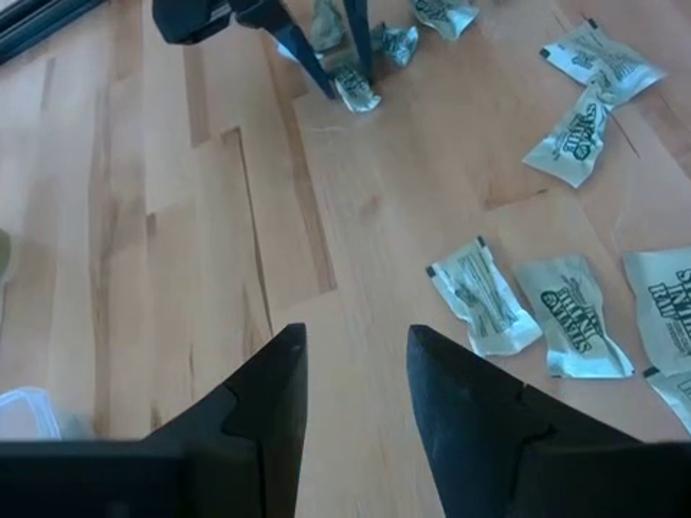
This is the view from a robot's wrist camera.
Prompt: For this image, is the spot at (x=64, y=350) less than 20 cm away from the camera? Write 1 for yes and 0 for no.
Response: 0

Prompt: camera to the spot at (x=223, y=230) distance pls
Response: About 30.9 cm.

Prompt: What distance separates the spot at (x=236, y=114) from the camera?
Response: About 35.1 cm.

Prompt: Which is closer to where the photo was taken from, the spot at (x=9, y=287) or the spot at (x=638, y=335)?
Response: The spot at (x=638, y=335).

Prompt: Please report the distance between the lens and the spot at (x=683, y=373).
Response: About 19.2 cm.

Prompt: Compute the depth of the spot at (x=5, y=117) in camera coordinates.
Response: About 47.6 cm.

